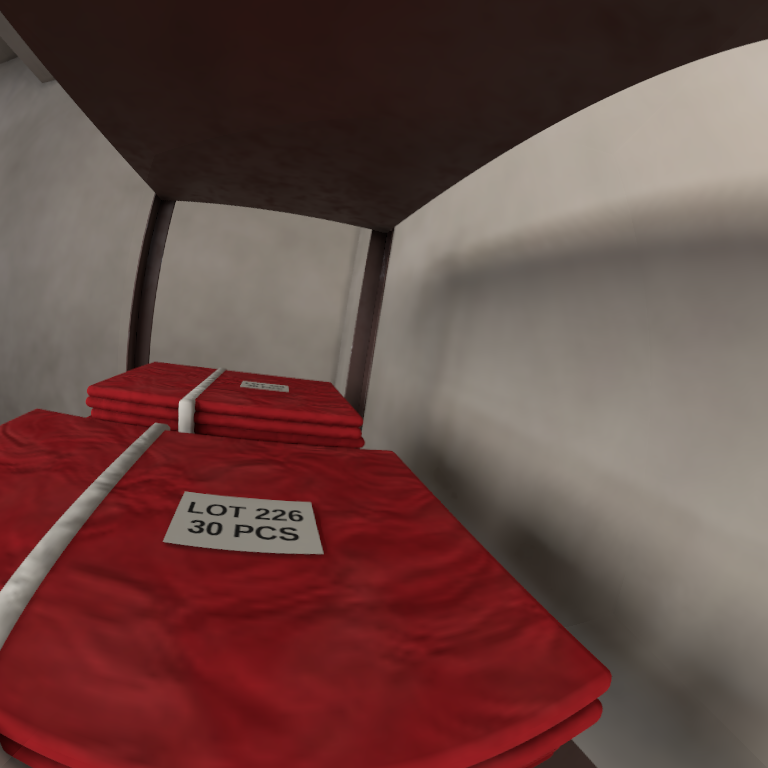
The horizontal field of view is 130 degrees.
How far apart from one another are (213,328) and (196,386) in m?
1.465

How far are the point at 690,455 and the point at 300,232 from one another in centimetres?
182.7

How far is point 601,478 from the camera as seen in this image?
1.060 ft

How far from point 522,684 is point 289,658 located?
63 mm

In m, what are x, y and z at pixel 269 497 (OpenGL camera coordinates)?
(-0.054, -0.054, -0.149)

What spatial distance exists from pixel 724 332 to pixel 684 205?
14.5cm

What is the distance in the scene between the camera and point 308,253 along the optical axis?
1.684 metres

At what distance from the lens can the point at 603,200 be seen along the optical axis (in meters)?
0.332

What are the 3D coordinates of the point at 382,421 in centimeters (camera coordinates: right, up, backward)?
(-0.5, -11.7, -105.3)

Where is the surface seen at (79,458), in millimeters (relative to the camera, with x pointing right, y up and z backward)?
(-161, -40, -126)

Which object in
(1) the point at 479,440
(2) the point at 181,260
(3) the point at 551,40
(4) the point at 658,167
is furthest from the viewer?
(2) the point at 181,260

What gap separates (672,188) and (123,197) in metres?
2.207

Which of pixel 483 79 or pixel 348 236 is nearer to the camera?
pixel 483 79

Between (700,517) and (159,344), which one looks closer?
(700,517)

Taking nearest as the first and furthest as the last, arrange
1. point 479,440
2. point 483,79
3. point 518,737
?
point 518,737
point 483,79
point 479,440

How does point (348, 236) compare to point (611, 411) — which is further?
point (348, 236)

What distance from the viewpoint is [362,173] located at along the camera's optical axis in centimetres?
36.3

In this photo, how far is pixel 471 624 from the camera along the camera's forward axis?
86 mm

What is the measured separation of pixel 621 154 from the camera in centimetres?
29.1

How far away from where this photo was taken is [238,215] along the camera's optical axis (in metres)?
1.528

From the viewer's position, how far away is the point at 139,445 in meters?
0.162

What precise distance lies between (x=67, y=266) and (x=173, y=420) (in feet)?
6.505

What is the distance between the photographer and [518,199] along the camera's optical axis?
1.655 feet
